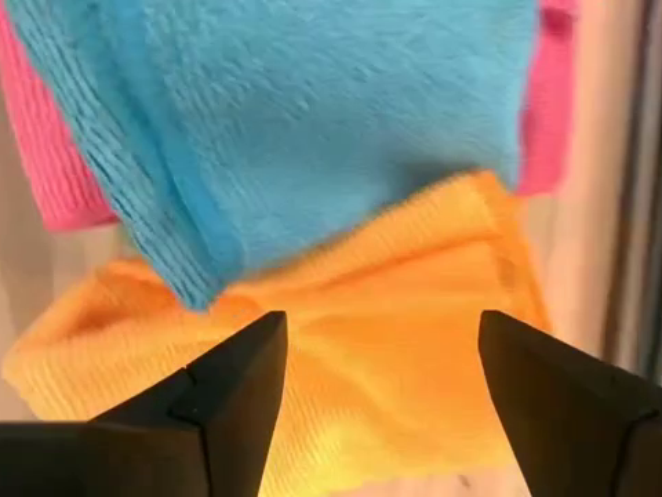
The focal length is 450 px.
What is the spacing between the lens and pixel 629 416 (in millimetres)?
59

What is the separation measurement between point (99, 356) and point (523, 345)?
0.439 feet

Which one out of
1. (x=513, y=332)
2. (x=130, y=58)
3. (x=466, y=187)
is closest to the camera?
(x=513, y=332)

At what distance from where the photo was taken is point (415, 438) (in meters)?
0.167

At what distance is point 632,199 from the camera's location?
7.93 inches

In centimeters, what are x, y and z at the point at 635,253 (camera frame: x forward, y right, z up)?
(20.4, 14.4, -0.2)

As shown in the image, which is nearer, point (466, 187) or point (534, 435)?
point (534, 435)

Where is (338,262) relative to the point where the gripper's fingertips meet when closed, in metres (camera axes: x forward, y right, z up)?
(0.047, -0.012, 0.014)

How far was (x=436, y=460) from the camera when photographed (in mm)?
168

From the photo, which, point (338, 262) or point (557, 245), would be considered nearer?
point (338, 262)

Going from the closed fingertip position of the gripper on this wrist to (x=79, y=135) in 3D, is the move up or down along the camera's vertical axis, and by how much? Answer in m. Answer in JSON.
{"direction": "up", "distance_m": 0.049}

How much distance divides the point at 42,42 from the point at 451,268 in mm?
137

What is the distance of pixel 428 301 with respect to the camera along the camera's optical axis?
16.1cm

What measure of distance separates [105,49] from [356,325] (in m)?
0.115

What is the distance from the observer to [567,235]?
0.659 feet

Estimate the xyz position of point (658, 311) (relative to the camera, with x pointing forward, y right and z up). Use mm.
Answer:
(205, 156, -30)

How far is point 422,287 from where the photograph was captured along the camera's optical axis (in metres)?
0.160

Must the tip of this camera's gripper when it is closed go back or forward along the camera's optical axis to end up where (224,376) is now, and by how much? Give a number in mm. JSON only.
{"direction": "back", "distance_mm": 37}

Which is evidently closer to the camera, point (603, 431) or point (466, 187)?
point (603, 431)

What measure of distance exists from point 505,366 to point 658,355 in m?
0.170

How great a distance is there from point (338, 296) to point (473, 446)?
0.253 ft

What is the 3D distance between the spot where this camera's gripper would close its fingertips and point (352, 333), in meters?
0.058

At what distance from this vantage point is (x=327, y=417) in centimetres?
16.3

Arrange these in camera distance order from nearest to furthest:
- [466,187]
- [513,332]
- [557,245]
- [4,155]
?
[513,332]
[466,187]
[4,155]
[557,245]

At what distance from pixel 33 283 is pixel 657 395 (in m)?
0.204

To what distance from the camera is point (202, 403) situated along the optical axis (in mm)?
63

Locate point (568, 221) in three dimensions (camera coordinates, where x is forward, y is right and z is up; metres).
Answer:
(0.200, 0.109, 0.012)
